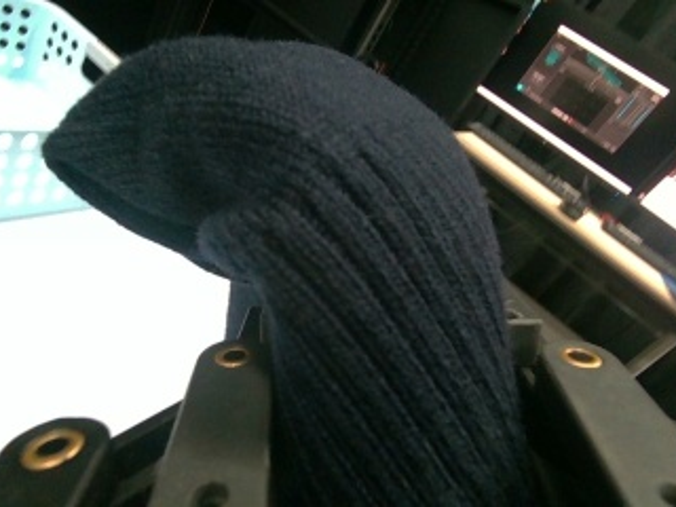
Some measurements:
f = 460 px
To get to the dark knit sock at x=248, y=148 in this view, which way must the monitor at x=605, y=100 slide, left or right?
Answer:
left
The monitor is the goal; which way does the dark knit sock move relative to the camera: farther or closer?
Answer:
farther
